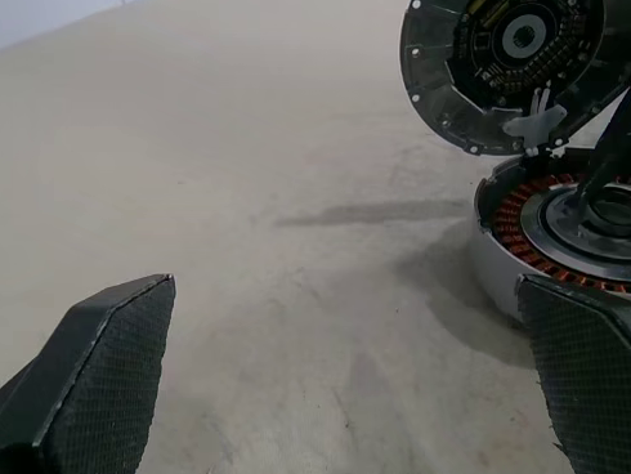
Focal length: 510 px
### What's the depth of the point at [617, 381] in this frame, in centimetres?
~7.1 cm

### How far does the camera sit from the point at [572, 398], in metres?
~0.083 m

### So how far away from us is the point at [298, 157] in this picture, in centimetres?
~27.4 cm

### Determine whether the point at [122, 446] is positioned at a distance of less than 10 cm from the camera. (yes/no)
yes

